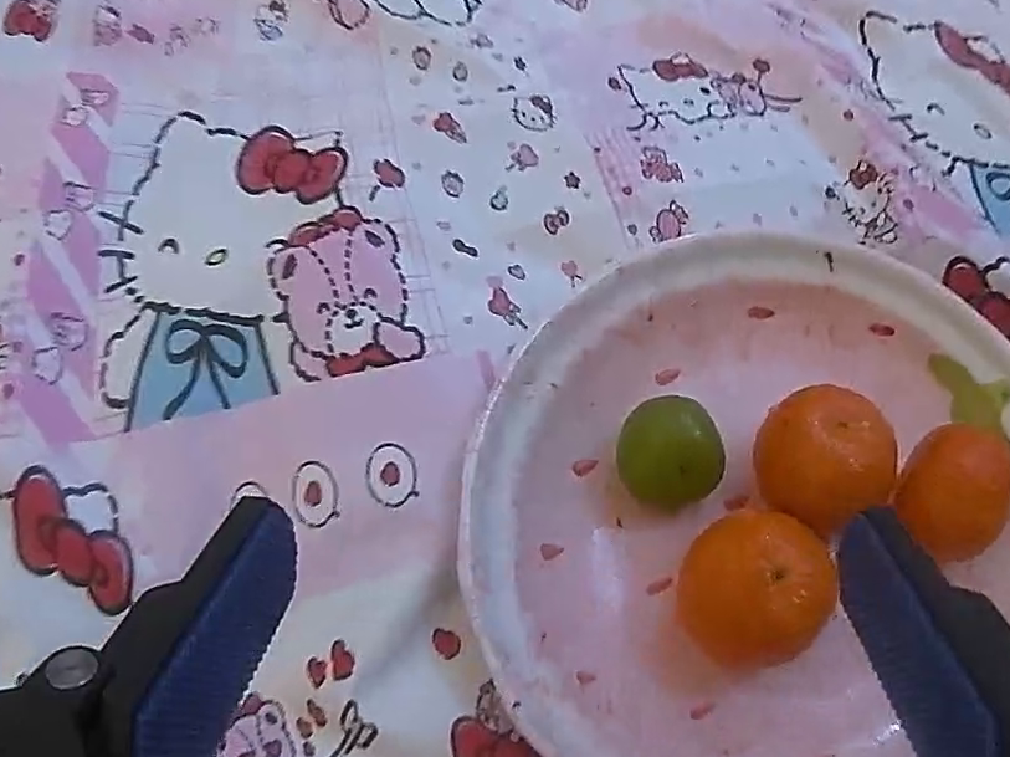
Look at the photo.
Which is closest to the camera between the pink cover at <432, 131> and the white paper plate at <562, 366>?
It looks like the white paper plate is nearer.
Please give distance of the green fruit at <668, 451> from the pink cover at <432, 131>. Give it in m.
roughly 0.153 metres
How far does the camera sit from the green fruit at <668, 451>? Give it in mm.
Its depth is about 210 millimetres.
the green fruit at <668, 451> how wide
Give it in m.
Roughly 0.031 metres.
